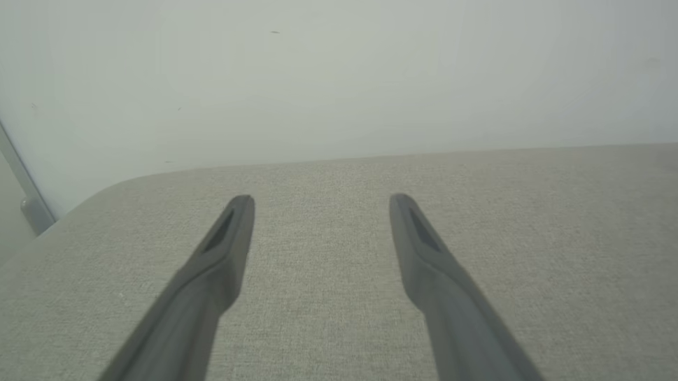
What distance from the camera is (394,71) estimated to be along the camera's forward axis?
60.9cm

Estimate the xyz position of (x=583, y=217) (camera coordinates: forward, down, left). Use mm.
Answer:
(313, 24, -224)

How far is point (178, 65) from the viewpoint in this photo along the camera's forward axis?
617mm

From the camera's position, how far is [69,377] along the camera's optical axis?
0.740ft

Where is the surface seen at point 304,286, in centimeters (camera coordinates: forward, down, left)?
(27.2, 7.6, 2.8)

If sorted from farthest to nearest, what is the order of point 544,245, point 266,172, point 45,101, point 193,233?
1. point 45,101
2. point 266,172
3. point 193,233
4. point 544,245

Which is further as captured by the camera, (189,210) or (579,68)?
(579,68)

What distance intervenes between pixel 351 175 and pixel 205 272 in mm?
362

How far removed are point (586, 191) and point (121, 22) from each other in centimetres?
74.1

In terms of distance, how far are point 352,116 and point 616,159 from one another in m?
0.406

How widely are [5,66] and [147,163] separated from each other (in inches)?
12.52

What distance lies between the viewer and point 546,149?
0.463m

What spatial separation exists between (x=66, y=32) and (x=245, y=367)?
69.9 cm

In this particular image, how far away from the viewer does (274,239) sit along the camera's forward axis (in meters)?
0.325

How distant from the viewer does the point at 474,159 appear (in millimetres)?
443

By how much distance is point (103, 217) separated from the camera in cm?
41.2

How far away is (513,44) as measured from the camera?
1.898ft

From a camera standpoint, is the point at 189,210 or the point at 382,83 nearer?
the point at 189,210

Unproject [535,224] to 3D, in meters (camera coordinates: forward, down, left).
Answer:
(0.310, 0.031, -0.176)

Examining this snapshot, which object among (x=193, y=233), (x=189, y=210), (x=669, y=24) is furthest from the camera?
(x=669, y=24)

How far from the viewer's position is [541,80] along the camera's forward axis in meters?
0.607

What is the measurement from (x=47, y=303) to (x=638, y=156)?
64.7 centimetres

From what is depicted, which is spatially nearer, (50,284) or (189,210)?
(50,284)
